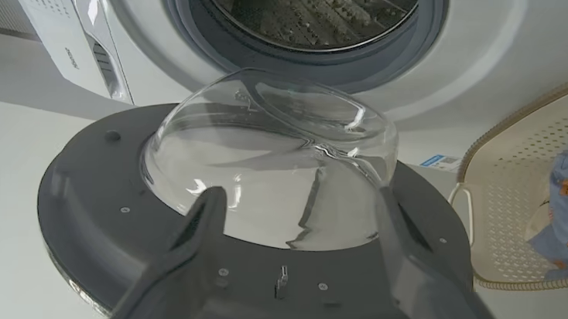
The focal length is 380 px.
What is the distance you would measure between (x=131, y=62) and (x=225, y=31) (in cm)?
15.8

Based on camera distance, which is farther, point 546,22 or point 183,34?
point 183,34

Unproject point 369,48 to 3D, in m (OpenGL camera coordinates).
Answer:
(0.116, 0.152, -0.517)

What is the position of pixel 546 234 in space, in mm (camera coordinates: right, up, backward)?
(373, -107, -546)

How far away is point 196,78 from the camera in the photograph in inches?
22.45

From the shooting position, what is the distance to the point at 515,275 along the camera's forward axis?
52.8cm

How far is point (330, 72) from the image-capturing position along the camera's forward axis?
0.538 meters

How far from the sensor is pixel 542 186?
1.919 feet

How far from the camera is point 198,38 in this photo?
490 millimetres

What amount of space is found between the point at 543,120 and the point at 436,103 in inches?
5.38

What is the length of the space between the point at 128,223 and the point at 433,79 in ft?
1.396

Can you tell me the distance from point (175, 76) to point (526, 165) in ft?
1.800

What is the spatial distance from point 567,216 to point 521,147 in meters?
0.132

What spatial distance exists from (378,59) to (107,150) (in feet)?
1.188

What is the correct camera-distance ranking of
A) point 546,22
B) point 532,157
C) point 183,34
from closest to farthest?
point 546,22
point 183,34
point 532,157

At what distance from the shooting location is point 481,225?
1.890ft

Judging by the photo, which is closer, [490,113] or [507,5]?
[507,5]

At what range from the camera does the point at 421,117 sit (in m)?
0.582

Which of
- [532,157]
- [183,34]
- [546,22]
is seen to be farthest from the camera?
[532,157]

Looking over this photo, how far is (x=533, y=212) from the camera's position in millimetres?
583

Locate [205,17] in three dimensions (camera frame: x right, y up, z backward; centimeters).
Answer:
(-10.2, 18.3, -48.6)

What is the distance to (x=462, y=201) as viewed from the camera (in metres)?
0.589

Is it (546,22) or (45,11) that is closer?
(546,22)
